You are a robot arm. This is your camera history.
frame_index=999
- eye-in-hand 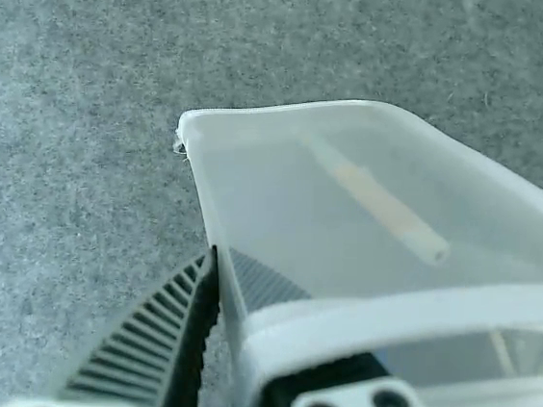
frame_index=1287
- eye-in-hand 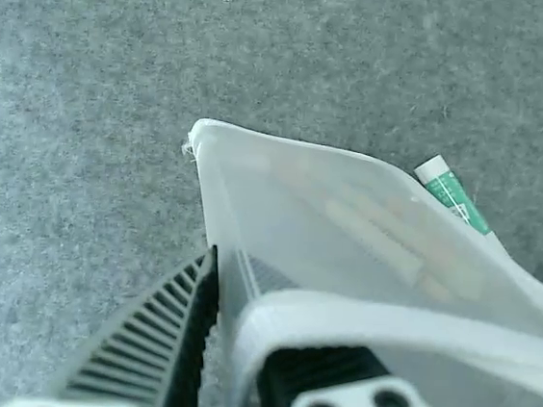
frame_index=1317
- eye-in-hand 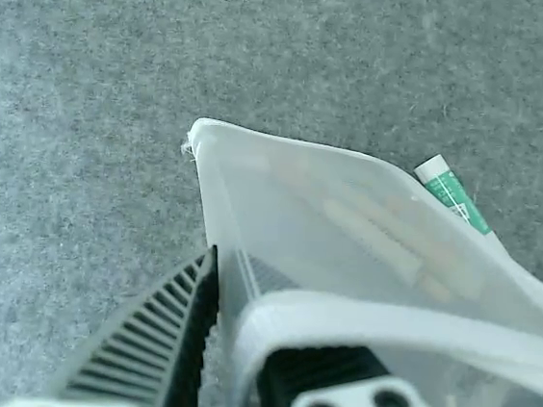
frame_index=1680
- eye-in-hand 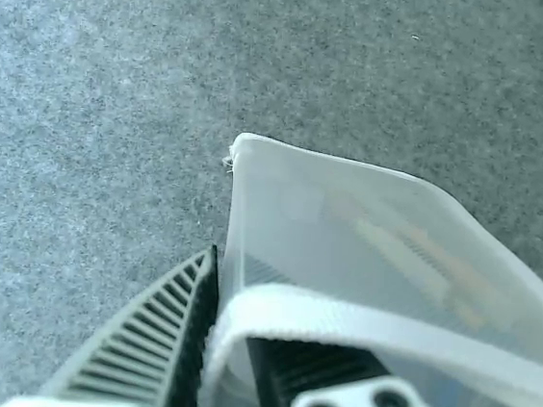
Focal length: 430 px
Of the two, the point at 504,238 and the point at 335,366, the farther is the point at 504,238.
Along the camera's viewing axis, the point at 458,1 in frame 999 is 279 millimeters out.
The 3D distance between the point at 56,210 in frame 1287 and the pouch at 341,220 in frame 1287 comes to 168 millimeters.
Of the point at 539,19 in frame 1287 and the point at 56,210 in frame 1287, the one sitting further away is the point at 539,19 in frame 1287.
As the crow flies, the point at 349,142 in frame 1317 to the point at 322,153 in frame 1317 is 27 millimeters.
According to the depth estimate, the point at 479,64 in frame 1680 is 285 millimeters from the camera.
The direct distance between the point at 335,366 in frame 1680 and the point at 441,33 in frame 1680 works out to 264 millimeters.
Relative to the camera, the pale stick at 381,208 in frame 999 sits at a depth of 192 millimeters.
